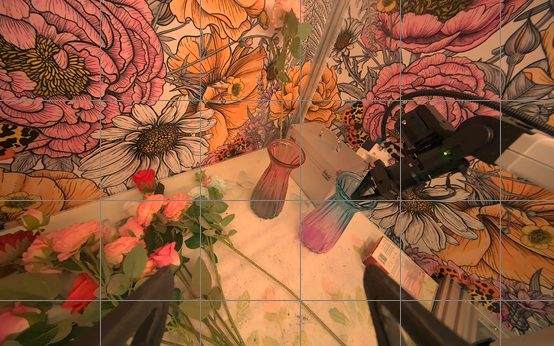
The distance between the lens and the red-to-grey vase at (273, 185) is 51.8 centimeters.
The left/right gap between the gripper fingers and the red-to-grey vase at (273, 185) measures 0.5 centimeters right.
